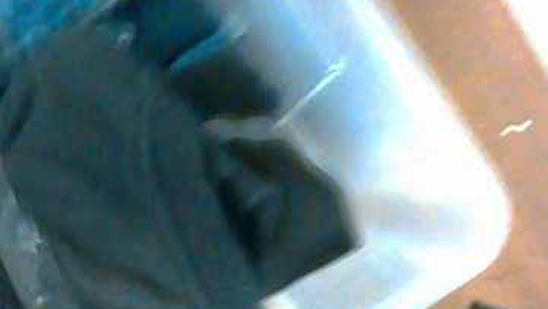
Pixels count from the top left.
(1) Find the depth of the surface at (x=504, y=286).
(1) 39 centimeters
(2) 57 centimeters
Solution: 1
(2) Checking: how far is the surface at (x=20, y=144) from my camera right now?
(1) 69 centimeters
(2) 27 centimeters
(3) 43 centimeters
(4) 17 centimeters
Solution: 4
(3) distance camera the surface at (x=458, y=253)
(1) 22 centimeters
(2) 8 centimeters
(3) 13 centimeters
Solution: 1
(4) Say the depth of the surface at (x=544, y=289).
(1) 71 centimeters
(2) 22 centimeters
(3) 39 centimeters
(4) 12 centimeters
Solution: 3
